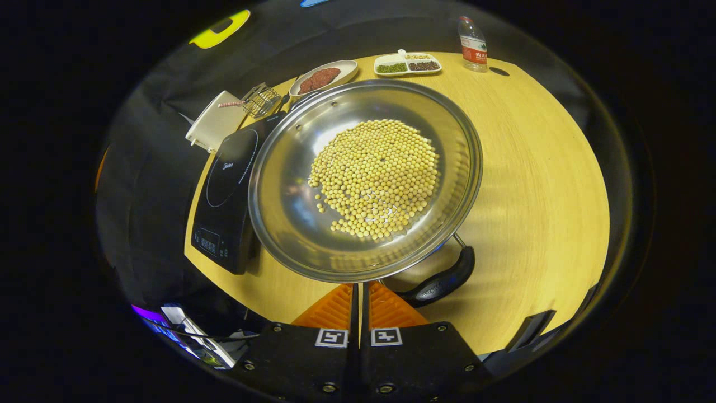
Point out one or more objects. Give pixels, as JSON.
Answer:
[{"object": "pot", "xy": [291, 224]}]

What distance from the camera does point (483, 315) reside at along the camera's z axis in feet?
0.438

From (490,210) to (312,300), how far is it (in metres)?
0.270

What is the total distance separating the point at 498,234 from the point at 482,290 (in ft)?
0.250

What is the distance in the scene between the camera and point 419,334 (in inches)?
2.26

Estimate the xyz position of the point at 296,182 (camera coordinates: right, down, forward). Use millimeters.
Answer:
(-86, -36, 234)

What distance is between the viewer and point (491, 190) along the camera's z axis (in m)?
0.179

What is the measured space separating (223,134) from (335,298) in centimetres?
62.4

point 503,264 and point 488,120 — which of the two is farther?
point 488,120

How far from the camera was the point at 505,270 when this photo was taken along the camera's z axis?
5.64 inches

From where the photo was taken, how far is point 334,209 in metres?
0.214

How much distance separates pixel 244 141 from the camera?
0.315 m

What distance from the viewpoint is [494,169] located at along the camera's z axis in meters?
0.184

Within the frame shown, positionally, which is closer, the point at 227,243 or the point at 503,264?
the point at 503,264

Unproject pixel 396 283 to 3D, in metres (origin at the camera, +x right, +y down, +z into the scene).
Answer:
(0.044, 0.102, 0.187)

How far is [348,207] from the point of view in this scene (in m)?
0.208

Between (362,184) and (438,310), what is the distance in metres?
0.193

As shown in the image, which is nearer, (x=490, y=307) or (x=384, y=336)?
(x=384, y=336)
